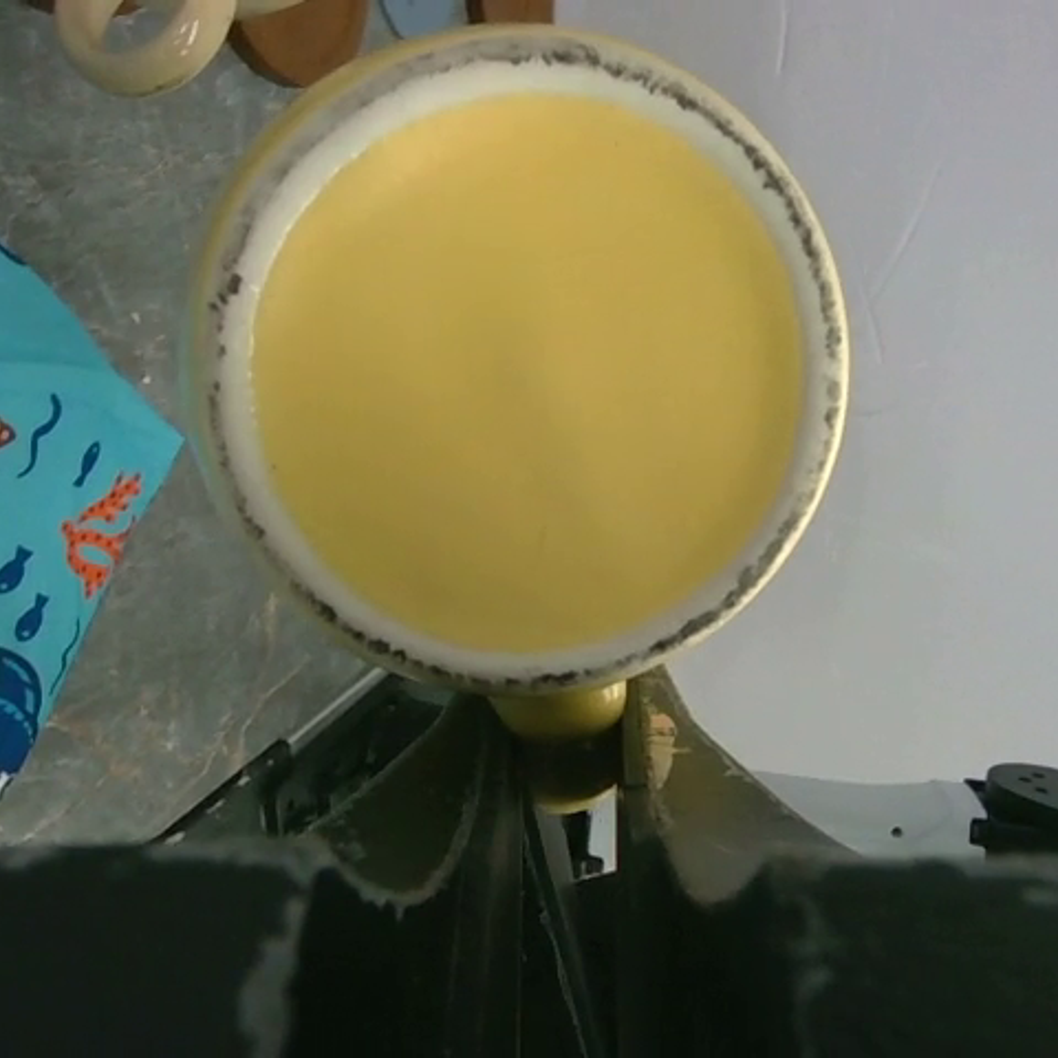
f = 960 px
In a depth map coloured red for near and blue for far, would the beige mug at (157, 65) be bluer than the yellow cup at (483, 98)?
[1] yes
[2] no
[1]
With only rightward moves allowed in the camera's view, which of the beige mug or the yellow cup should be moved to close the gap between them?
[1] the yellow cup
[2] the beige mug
[2]
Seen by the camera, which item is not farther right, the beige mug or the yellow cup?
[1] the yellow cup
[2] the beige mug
[2]
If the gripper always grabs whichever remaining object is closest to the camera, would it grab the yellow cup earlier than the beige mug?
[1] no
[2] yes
[2]
